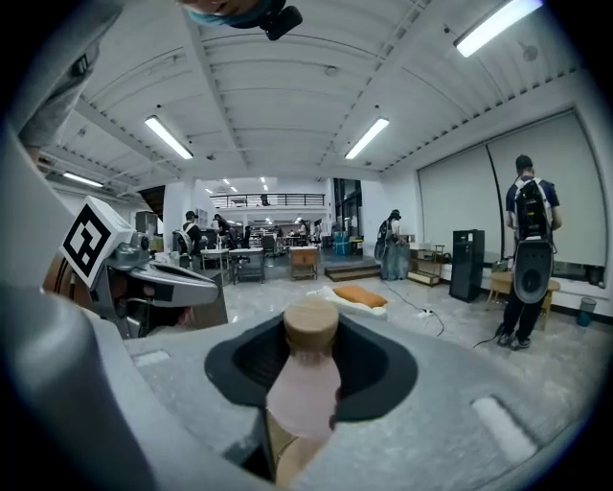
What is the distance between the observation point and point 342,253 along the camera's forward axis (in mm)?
5550

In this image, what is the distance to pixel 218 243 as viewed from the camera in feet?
10.542

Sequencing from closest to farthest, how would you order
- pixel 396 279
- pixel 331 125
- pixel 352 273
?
pixel 331 125 < pixel 396 279 < pixel 352 273

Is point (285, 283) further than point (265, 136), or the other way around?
point (285, 283)

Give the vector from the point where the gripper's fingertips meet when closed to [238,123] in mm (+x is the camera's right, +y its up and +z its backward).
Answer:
(-1184, 2013, -1744)

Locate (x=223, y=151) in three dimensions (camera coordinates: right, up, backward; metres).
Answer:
(-1.861, 1.905, -2.516)

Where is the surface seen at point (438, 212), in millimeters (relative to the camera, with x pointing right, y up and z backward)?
(2900, 644, -2594)

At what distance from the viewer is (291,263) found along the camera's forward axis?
3.400 m

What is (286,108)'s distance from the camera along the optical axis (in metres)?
1.692

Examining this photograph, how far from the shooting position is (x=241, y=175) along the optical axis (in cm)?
330.6

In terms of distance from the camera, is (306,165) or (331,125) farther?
(306,165)

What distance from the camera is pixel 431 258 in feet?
8.626

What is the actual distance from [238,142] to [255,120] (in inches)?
27.37

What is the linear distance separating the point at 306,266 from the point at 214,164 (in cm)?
346.9

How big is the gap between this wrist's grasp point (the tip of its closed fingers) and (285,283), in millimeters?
3353

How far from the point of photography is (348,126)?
208.0 centimetres

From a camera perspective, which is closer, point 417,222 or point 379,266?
point 417,222

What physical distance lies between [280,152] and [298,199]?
287.9cm

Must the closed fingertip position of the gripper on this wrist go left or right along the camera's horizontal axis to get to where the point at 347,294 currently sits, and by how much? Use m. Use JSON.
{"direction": "right", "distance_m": 0.429}

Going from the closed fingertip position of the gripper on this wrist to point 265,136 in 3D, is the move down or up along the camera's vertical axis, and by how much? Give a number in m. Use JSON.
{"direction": "up", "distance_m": 2.039}

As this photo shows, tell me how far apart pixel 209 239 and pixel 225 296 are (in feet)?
5.964

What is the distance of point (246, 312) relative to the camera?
1.877 metres

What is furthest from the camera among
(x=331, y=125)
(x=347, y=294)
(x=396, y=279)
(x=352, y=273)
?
(x=352, y=273)

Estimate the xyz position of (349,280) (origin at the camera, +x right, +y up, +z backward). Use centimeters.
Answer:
(91.7, -94.0, -326.9)

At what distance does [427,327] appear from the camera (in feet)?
3.906

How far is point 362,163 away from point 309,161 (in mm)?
1447

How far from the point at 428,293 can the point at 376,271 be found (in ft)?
5.179
